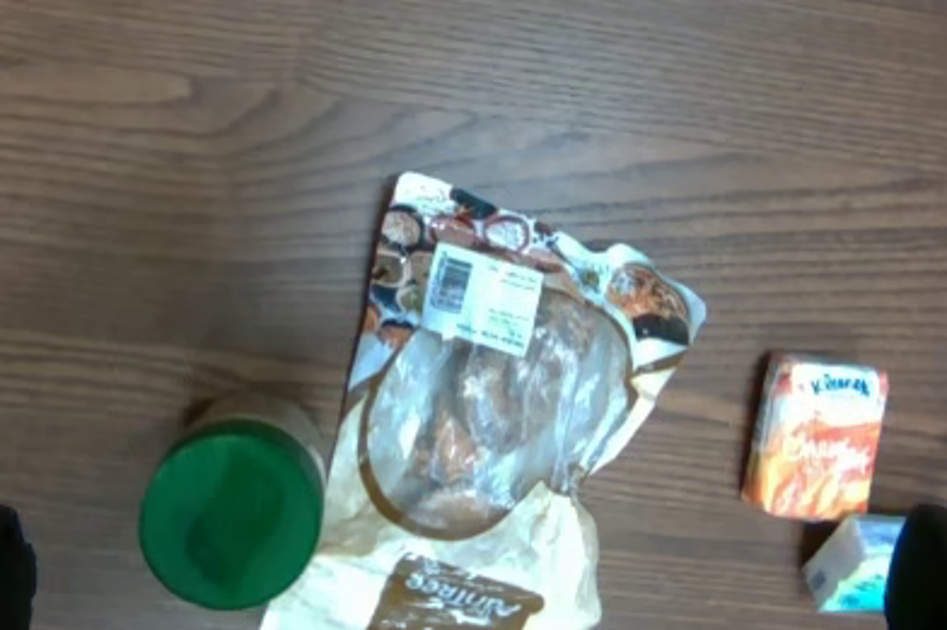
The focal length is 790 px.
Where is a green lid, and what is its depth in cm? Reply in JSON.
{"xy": [235, 491], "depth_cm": 28.2}
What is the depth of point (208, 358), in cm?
36.3
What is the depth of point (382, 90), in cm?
36.7
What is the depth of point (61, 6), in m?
0.351
